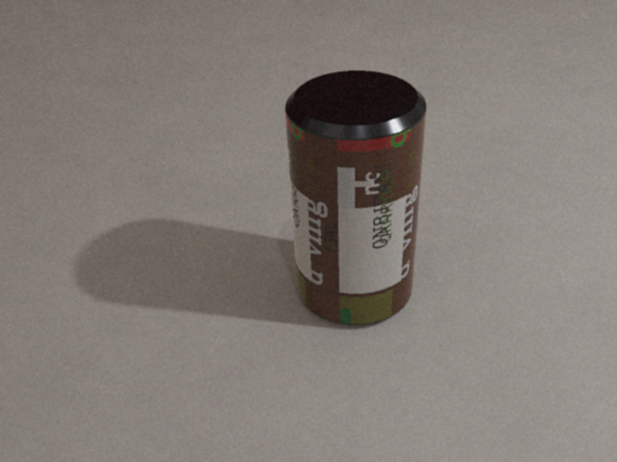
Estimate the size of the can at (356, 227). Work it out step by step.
True size ~ 13.2 cm
Endpoints: (356, 70), (356, 324)
Size in the image = 324 - 70 = 254 px
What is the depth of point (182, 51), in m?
0.673
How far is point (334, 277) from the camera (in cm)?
32.9
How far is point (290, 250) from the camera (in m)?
0.405
